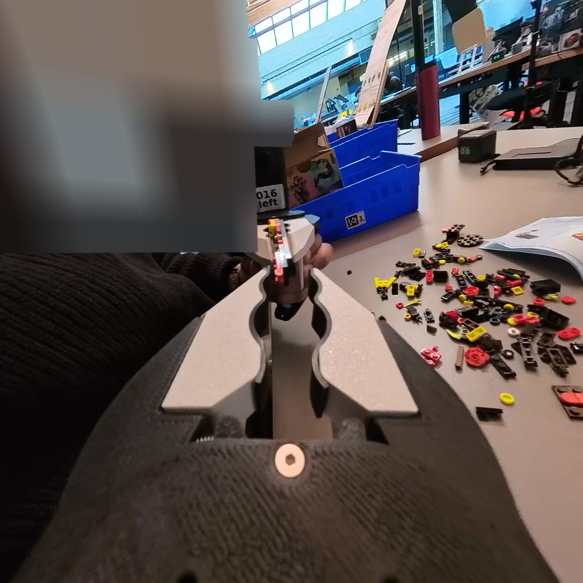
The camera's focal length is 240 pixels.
Does the spot at pixel x=257, y=436 sit beyond the 400 millimetres mark from the camera? Return a boolean.
Answer: false
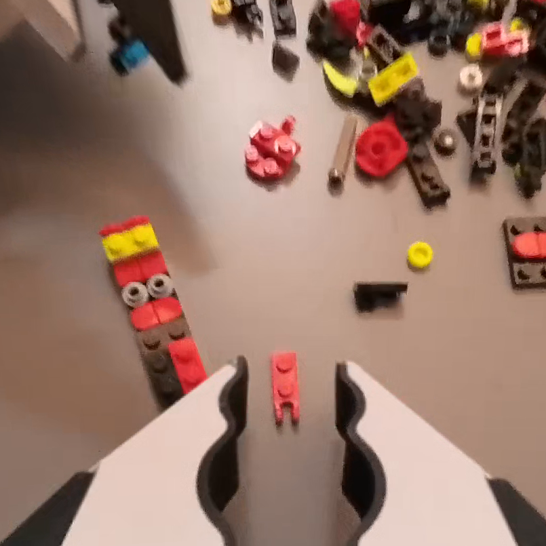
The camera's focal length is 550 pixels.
Does the spot at pixel x=423, y=176 sit beyond the 300 millimetres mark from the camera? Return a boolean.
Answer: false
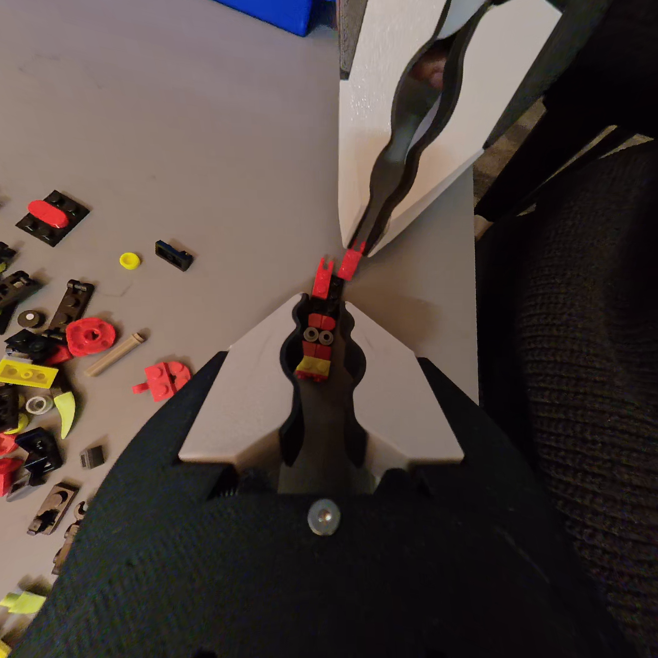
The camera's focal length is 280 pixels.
Does the spot at pixel x=563, y=207 sit beyond the 100 millimetres mark from the camera? Return a boolean.
Answer: true
